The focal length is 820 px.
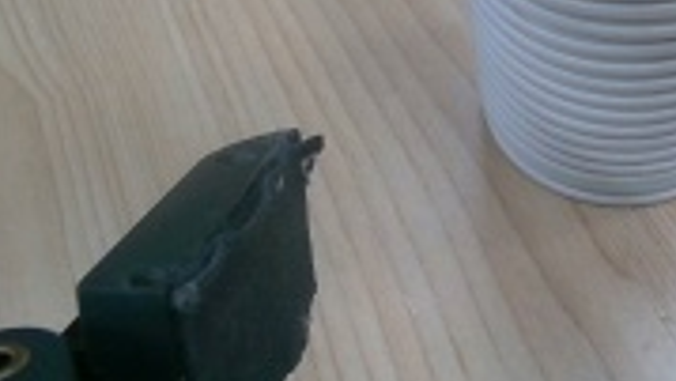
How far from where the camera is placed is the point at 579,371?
0.581ft

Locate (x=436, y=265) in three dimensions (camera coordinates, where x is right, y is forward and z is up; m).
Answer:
(0.024, 0.198, -0.018)

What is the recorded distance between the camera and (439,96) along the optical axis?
22.2 cm

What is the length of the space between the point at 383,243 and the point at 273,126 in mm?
49

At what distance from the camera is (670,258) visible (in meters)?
0.184

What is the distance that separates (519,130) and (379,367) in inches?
2.48

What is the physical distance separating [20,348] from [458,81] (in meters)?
0.165

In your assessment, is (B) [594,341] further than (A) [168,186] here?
No

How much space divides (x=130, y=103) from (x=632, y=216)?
143 millimetres

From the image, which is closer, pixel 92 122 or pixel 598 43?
pixel 598 43

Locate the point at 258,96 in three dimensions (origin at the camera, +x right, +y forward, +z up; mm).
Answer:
(-21, 237, 26)

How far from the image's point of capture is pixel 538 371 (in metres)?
0.180

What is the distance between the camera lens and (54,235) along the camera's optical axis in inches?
9.05

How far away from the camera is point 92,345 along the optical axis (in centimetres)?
7.2

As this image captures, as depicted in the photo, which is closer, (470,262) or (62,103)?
(470,262)

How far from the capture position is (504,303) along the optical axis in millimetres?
189

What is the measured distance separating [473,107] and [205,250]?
0.501 feet

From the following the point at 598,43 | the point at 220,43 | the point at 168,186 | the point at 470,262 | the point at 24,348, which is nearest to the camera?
the point at 24,348

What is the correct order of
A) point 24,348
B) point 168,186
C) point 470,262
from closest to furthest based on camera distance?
point 24,348 < point 470,262 < point 168,186

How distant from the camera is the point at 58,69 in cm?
25.9

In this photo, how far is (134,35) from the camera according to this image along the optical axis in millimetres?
259

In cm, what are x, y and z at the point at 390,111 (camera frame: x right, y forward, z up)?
(1.5, 22.4, 2.1)
